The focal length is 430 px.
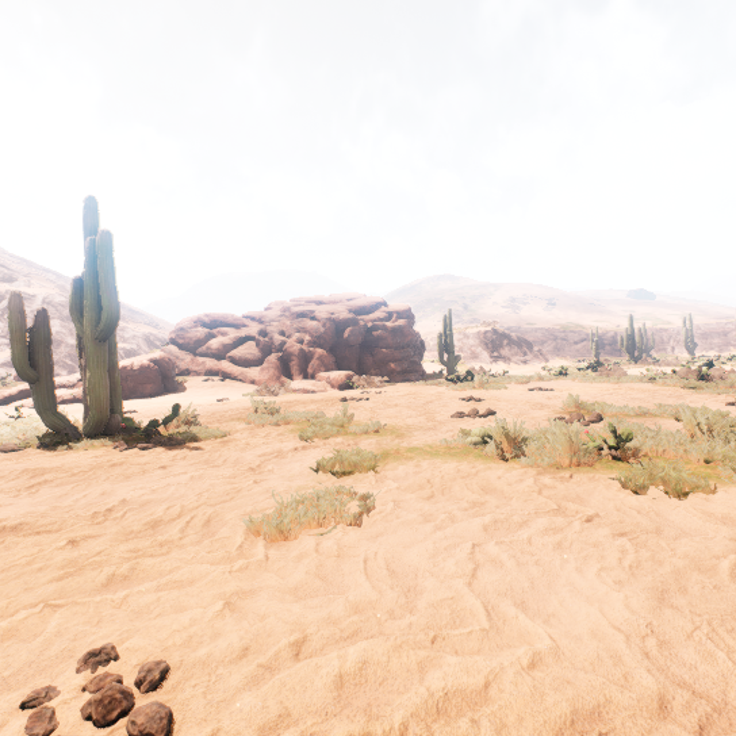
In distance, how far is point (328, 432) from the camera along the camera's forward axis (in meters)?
6.05

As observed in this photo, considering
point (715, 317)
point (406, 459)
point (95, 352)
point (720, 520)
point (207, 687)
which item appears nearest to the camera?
point (207, 687)

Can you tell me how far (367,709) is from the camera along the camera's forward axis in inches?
51.1

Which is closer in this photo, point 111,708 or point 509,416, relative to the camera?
point 111,708

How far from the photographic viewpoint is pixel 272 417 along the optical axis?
25.1ft

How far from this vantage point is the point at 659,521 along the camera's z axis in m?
2.56

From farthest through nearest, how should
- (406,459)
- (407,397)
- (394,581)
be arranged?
(407,397), (406,459), (394,581)

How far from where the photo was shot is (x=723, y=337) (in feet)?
170

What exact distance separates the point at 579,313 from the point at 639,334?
1535 inches

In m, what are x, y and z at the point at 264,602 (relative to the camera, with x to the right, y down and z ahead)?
(-0.43, 0.99, 1.87)

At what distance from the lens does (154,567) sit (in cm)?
226

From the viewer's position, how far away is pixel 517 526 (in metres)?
2.59

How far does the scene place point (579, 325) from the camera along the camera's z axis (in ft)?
195

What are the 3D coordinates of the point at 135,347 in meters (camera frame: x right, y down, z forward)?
(-25.03, -2.29, 47.39)

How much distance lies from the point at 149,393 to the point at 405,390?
27.7 feet

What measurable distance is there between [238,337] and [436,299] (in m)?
60.0

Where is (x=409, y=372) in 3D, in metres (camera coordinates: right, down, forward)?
(1.93, 0.21, 19.87)

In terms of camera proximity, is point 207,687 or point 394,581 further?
point 394,581

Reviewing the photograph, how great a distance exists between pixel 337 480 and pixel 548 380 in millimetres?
13167

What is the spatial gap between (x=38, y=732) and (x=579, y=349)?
60028mm

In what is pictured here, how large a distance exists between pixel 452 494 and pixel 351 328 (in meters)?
15.3

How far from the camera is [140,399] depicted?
543 inches
